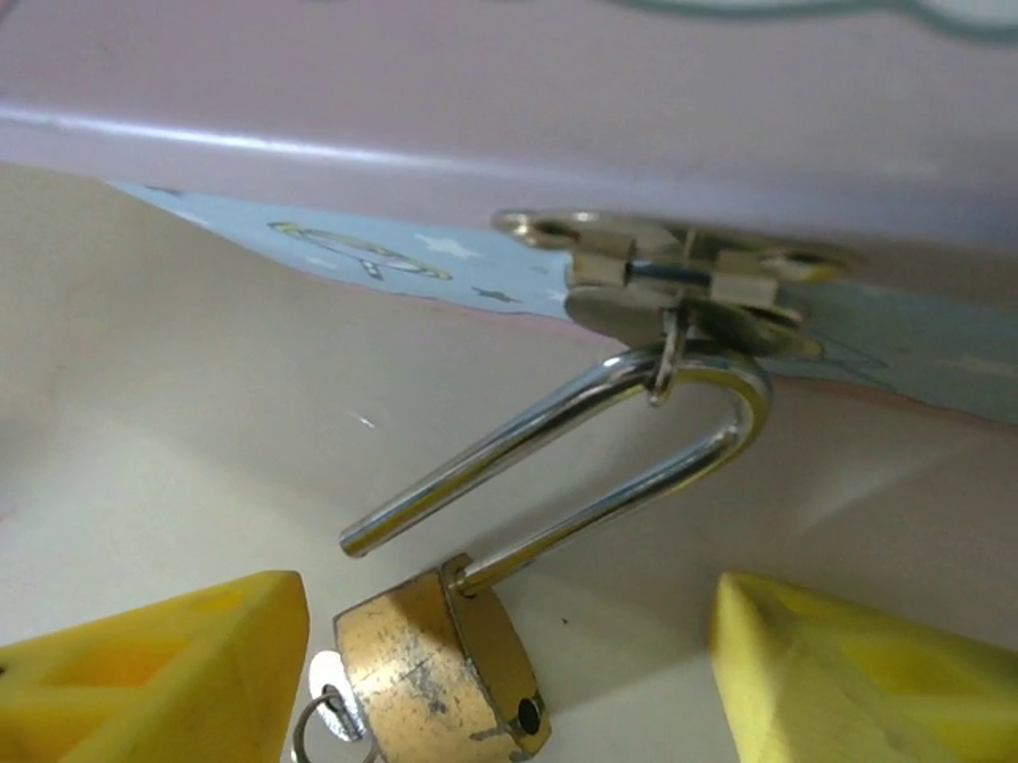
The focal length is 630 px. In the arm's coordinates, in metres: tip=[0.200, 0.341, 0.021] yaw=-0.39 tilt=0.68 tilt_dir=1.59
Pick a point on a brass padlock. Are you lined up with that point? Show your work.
Brass padlock: pixel (438, 670)
Going straight down, the gripper lands at: (534, 592)
Offset right in the picture ~ -0.011 m
Offset up in the picture ~ -0.009 m
Picture right, in the arm's axes = (cos(yaw), sin(yaw)) = (cos(-0.39), sin(-0.39)) = (0.925, -0.380)
Picture up, in the arm's axes = (-sin(yaw), cos(yaw)) = (0.380, 0.925)
Move = offset right * picture right + offset up * picture up = -0.011 * (0.925, -0.380) + (-0.009) * (0.380, 0.925) = (-0.014, -0.004) m
New position = tip + move = (0.200, 0.341) + (-0.014, -0.004) = (0.186, 0.337) m
Length of the move = sqrt((-0.014)**2 + (-0.004)**2) = 0.015 m
Lined up (within 0.02 m)? 0.015 < 0.02, so yes
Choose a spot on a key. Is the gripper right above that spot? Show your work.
Key: pixel (326, 670)
Going straight down, the gripper lands at: (534, 592)
Offset right in the picture ~ -0.040 m
Offset up in the picture ~ -0.016 m
Picture right, in the arm's axes = (cos(yaw), sin(yaw)) = (cos(-0.39), sin(-0.39)) = (0.925, -0.380)
Picture up, in the arm's axes = (-sin(yaw), cos(yaw)) = (0.380, 0.925)
Move = offset right * picture right + offset up * picture up = -0.040 * (0.925, -0.380) + (-0.016) * (0.380, 0.925) = (-0.043, 0.000) m
New position = tip + move = (0.200, 0.341) + (-0.043, 0.000) = (0.157, 0.341) m
Length of the move = sqrt((-0.043)**2 + 0.000**2) = 0.043 m
Lined up (within 0.02 m)? 0.043 >= 0.02, so no
